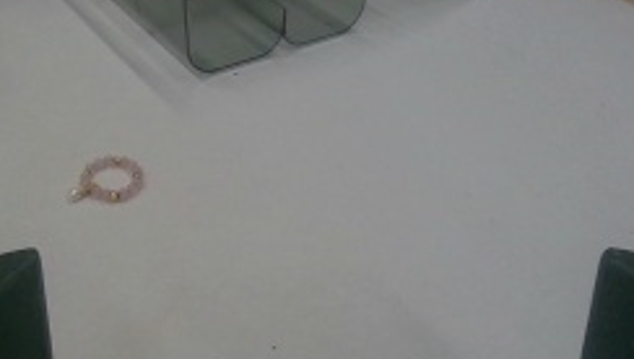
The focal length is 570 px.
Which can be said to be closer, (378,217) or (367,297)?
(367,297)

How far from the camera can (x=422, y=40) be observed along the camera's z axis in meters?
0.37

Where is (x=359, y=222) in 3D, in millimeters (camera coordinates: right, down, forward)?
(17, 18, 235)

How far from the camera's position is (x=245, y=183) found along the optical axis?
0.24 meters

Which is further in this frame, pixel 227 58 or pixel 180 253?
pixel 227 58

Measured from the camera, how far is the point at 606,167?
0.936 ft

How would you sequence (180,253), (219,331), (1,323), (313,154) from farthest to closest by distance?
(313,154) > (180,253) > (219,331) > (1,323)

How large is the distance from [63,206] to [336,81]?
0.533 feet

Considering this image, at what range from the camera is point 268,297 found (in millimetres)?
199

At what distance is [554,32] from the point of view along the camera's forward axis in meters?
0.39

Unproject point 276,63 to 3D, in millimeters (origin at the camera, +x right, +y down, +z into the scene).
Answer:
(-24, -65, 327)

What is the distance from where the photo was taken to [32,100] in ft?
0.90

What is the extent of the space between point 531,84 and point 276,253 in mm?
200

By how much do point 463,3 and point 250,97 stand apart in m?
0.19

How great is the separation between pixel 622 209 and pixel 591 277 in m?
0.05

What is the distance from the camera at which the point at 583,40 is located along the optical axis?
0.39 meters

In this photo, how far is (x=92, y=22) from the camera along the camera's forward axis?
34.3 centimetres

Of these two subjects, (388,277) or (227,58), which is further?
(227,58)

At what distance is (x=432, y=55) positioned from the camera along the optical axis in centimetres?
35.2

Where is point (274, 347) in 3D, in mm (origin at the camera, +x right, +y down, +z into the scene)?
(-14, 56, 184)

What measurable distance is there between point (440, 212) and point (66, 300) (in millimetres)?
154

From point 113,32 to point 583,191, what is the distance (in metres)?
0.27

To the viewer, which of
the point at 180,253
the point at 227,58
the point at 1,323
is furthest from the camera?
the point at 227,58
